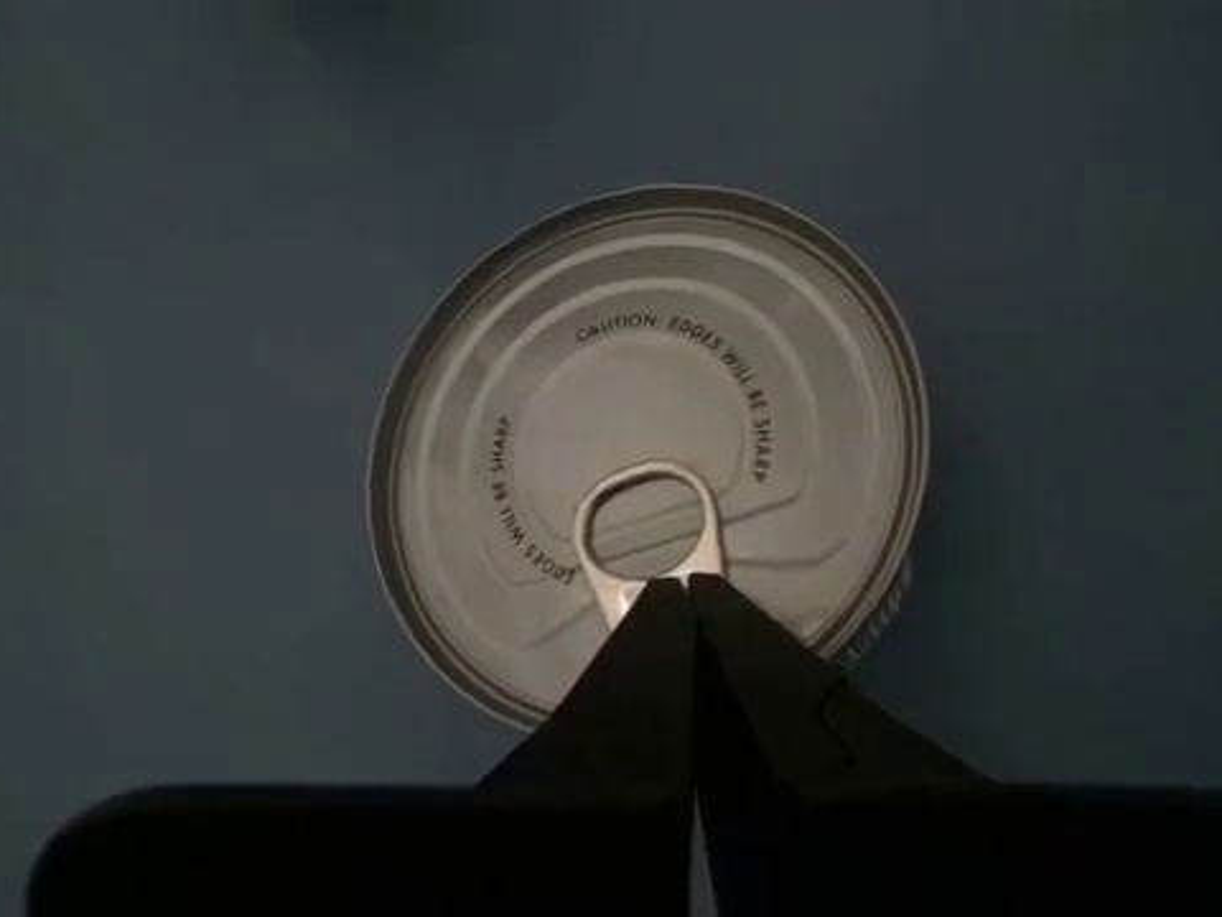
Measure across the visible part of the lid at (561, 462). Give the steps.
Actual size ≈ 8.0 cm
Endpoints: (369, 507), (917, 379)
Apparent size = √((917 − 369)² + (507 − 379)²) = 563 px
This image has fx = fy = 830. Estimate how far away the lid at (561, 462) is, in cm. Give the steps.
Distance = focal length × actual size / apparent size = 830 × 8.0 / 563 = 11.8 cm
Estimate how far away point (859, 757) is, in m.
0.060
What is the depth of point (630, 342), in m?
0.122
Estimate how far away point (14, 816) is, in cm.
19.1
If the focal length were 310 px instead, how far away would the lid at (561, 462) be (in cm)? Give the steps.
Distance = focal length × actual size / apparent size = 310 × 8.0 / 563 = 4.4 cm
